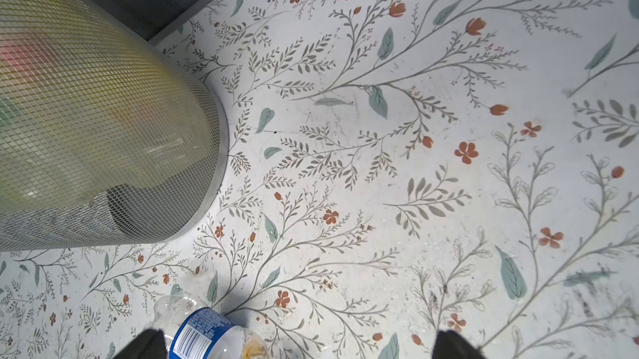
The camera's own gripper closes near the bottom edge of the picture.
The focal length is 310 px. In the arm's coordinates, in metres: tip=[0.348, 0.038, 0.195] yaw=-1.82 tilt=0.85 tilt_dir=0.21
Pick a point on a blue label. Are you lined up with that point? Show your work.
Blue label: at (204, 325)
Where the gripper would land if lowered vertically: (404, 298)
Offset right in the image ≈ -0.174 m
Offset up in the image ≈ -0.027 m
Image right, in the arm's axes = (cos(yaw), sin(yaw)) = (cos(-1.82), sin(-1.82)) = (-0.247, -0.969)
Image up, in the arm's axes = (-sin(yaw), cos(yaw)) = (0.969, -0.247)
Move = offset right × image right + offset up × image up = -0.174 × (-0.247, -0.969) + (-0.027) × (0.969, -0.247) = (0.017, 0.175) m
Target = tip + move = (0.348, 0.038) + (0.017, 0.175) = (0.365, 0.213) m
Length of the move = √(0.017² + 0.175²) = 0.176 m
Lined up (within 0.02 m)? 0.176 ≥ 0.02, so no
